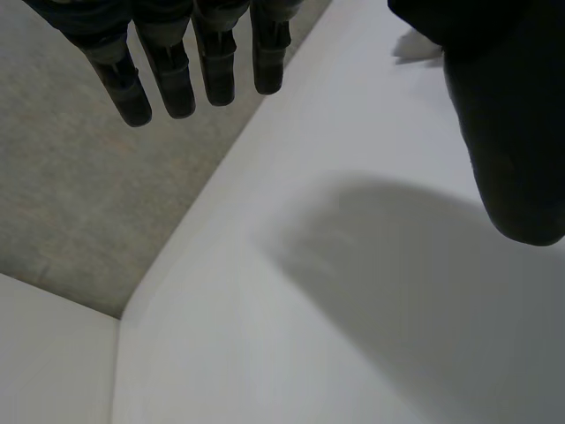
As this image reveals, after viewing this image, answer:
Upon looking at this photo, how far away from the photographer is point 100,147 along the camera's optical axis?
535 millimetres

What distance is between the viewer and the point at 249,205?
0.377 metres

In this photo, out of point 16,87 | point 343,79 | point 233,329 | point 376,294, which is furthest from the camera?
point 16,87

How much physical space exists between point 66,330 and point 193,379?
308 millimetres

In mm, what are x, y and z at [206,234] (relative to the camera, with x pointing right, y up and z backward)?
(-98, -25, -442)

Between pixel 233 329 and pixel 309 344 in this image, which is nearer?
pixel 309 344

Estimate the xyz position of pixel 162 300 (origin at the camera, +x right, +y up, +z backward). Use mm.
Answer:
(-155, -111, -446)

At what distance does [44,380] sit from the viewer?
0.381 m

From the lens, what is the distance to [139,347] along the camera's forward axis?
1.396ft

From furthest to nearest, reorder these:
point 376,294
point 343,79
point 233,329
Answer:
point 343,79
point 233,329
point 376,294

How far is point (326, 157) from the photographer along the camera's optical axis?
303 millimetres

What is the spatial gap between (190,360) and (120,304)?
14.47 inches

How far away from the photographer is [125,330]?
1.703 ft

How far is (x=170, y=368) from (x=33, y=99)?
43.0 centimetres

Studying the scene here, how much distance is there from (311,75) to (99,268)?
458mm

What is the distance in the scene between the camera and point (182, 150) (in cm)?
58.1

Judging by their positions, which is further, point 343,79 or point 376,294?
point 343,79

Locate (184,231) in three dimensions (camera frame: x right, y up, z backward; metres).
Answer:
(-0.157, -0.027, -0.548)

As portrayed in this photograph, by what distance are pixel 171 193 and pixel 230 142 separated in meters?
0.135

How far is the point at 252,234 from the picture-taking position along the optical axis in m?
0.329

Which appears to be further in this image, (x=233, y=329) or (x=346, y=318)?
(x=233, y=329)

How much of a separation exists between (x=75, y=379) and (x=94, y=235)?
0.233 m

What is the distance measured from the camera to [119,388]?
0.408 metres
